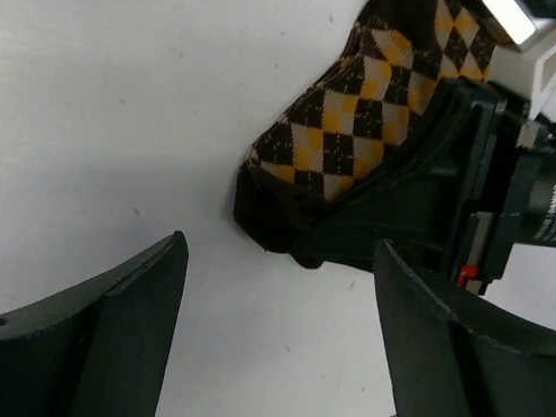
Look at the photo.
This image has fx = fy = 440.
1. Checking: how far is pixel (78, 195) from pixel (522, 53)? (Unit: centimeters) Digits only.
20.7
2. Compare pixel (522, 53) with pixel (286, 270): which one is closer to the camera?
pixel (522, 53)
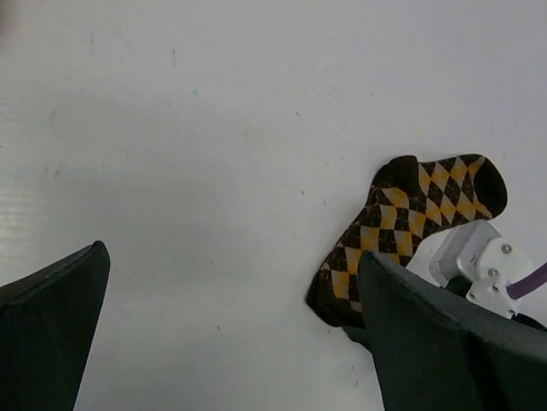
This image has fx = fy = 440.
3. Checking: how far is pixel (384, 238) from pixel (21, 384)? (Unit: centimeters) Digits only.
37.8
4. Compare pixel (314, 85) with pixel (460, 50): which one is closer to the camera?
pixel (314, 85)
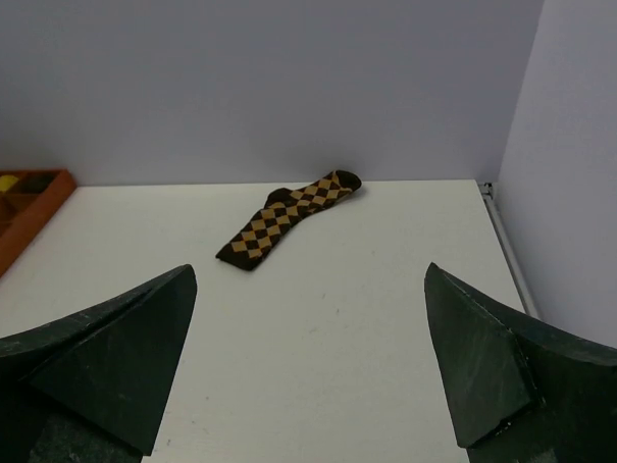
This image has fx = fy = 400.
5. Checking: how far is pixel (300, 301) from pixel (452, 167)? (Unit: centimeters) Digits only.
41.6
6. Compare pixel (92, 147) with pixel (300, 301): which one is closer to the camera?
pixel (300, 301)
